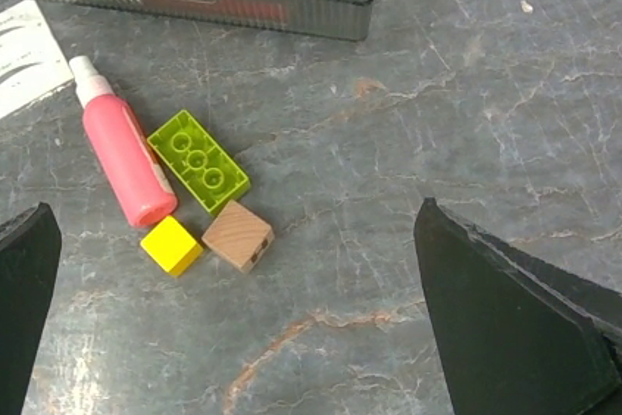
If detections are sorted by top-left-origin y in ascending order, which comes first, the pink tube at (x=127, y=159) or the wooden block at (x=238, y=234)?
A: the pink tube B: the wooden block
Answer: A: the pink tube
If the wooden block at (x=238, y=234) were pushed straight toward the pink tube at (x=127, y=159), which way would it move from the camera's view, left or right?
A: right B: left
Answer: B: left
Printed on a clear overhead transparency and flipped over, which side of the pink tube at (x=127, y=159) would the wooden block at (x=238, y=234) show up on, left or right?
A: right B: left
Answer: B: left
